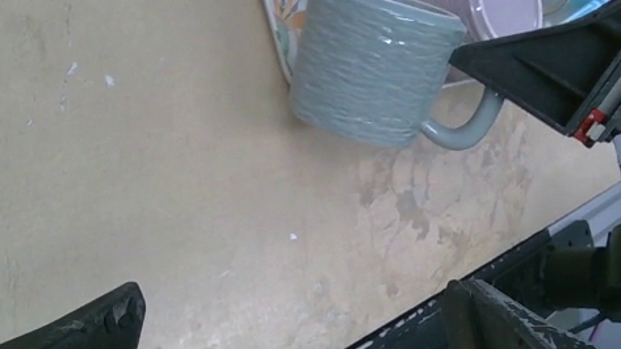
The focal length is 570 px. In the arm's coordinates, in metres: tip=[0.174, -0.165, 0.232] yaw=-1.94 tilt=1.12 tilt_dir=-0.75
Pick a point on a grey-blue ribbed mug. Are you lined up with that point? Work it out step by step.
Grey-blue ribbed mug: at (378, 40)
Where the gripper would land if lowered straight down: (80, 286)
Offset right in the image: about 0.123 m
Offset up in the image: about 0.143 m
Image right, in the arm's axes = (cos(yaw), sin(yaw)) = (cos(-1.94), sin(-1.94)) = (-0.361, -0.933)
Image up, in the arm's axes = (-sin(yaw), cos(yaw)) = (0.933, -0.361)
Move = offset right * image right + offset up * image up = 0.123 * (-0.361, -0.933) + 0.143 * (0.933, -0.361) = (0.089, -0.166) m
Target = tip + move = (0.174, -0.165) + (0.089, -0.166) = (0.263, -0.331) m
Distance to move = sqrt(0.089^2 + (-0.166)^2) = 0.188 m
Lined up (within 0.02 m)? 0.188 >= 0.02, so no
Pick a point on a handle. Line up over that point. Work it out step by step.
Handle: at (460, 138)
Where the gripper would land if lowered straight down: (80, 286)
Offset right in the image: about 0.191 m
Offset up in the image: about 0.096 m
Image right, in the arm's axes = (cos(yaw), sin(yaw)) = (cos(-1.94), sin(-1.94)) = (-0.361, -0.933)
Image up, in the arm's axes = (-sin(yaw), cos(yaw)) = (0.933, -0.361)
Move = offset right * image right + offset up * image up = 0.191 * (-0.361, -0.933) + 0.096 * (0.933, -0.361) = (0.021, -0.213) m
Target = tip + move = (0.174, -0.165) + (0.021, -0.213) = (0.195, -0.378) m
Distance to move = sqrt(0.021^2 + (-0.213)^2) = 0.214 m
Lined up already (within 0.02 m)? 0.214 >= 0.02, so no
